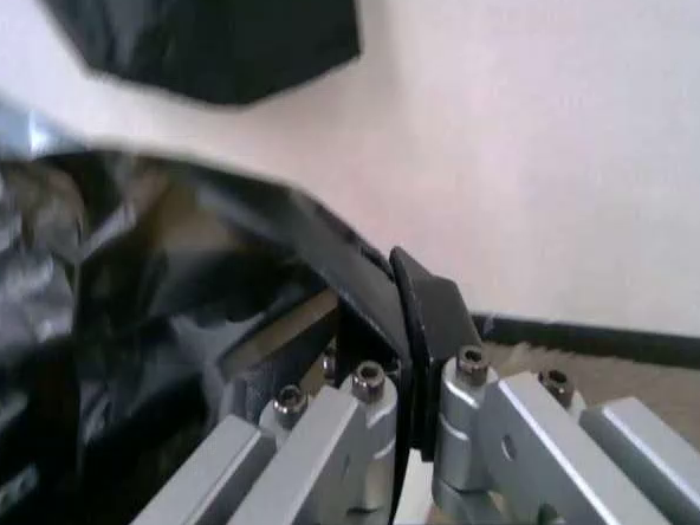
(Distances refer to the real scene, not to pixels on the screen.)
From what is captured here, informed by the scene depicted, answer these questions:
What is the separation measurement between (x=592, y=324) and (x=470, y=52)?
348 mm

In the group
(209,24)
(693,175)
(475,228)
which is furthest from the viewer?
(475,228)

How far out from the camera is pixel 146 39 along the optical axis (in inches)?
11.77

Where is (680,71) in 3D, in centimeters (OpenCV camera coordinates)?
(23.9, -10.3, 27.8)

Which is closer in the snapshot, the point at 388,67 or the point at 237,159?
the point at 388,67

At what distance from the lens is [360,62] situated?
0.34 m

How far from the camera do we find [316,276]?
11.3cm

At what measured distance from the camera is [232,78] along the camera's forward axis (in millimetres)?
279

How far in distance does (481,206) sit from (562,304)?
0.555 feet

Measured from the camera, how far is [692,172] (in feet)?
1.07

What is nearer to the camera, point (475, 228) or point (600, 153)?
point (600, 153)

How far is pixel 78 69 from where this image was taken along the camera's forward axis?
43.3 cm

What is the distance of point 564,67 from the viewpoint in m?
0.30

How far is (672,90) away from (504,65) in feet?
0.40

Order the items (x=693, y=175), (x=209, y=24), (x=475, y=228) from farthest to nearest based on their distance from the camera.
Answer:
(x=475, y=228) → (x=693, y=175) → (x=209, y=24)

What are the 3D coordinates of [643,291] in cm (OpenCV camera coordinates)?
(33.4, 2.5, 43.4)

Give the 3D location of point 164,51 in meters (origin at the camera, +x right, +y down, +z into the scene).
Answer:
(-0.144, -0.123, 0.295)

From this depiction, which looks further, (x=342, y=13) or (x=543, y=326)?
(x=543, y=326)

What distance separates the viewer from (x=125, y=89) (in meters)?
0.44

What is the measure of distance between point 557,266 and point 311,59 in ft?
1.10

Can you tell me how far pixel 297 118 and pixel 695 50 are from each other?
324 millimetres

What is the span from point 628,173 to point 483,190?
4.91 inches

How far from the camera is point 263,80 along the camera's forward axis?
0.923 feet
